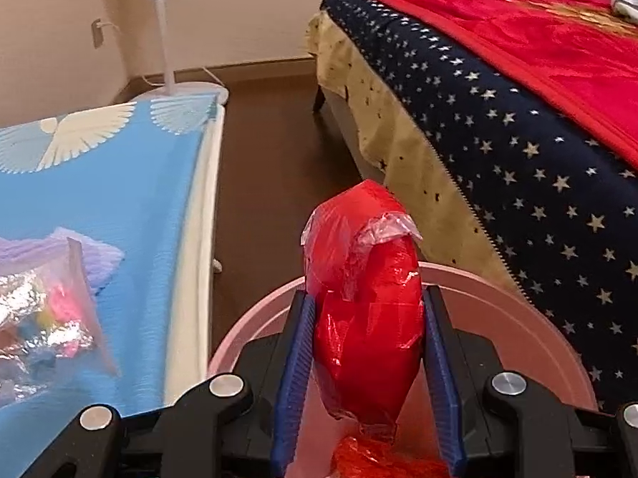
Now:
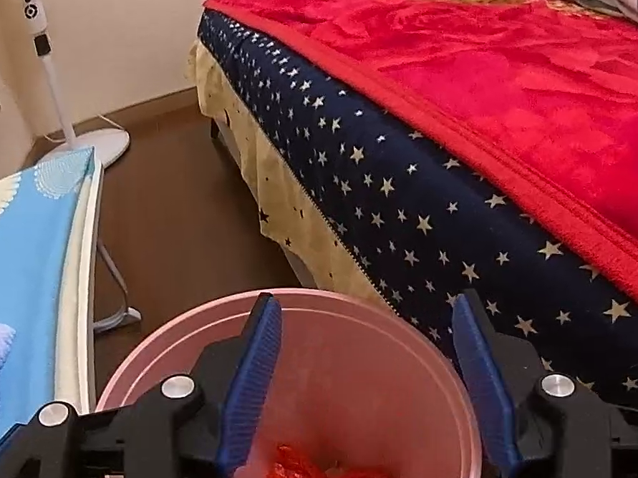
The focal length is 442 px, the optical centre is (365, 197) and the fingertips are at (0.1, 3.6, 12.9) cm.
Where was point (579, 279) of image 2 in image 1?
out of view
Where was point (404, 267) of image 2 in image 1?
[558, 260]
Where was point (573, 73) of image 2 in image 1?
out of view
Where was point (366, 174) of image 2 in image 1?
[538, 169]
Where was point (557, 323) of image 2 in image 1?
out of view
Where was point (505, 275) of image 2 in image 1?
out of view
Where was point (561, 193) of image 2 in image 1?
out of view
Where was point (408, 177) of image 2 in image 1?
[586, 178]
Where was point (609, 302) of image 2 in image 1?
out of view
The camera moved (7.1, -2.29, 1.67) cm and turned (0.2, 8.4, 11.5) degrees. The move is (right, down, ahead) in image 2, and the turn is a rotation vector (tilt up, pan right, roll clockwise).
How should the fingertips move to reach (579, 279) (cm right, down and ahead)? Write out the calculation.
In image 1: out of view, so can't triangulate
Estimated depth ≈ 16.0 cm
Right of the camera ≈ 8.6 cm
Down from the camera ≈ 3.3 cm
Offset = (right, down, depth) - fingertips = (8.6, 3.3, 16.0) - (0.1, 3.6, 12.9) = (8.5, -0.3, 3.1) cm
Between the fingers? no
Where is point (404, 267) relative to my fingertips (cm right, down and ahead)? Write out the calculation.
In image 1: (558, 260)
Lens distortion: too large to triangulate
Estimated depth ≈ 28.2 cm
Right of the camera = (x - centre x) * depth / focal length = (404 - 365) * 28.2 / 442 = 2.5 cm
Down from the camera = (y - centre y) * depth / focal length = (267 - 197) * 28.2 / 442 = 4.5 cm
Offset = (right, down, depth) - fingertips = (2.5, 4.5, 28.2) - (0.1, 3.6, 12.9) = (2.4, 0.9, 15.3) cm
Between the fingers? no
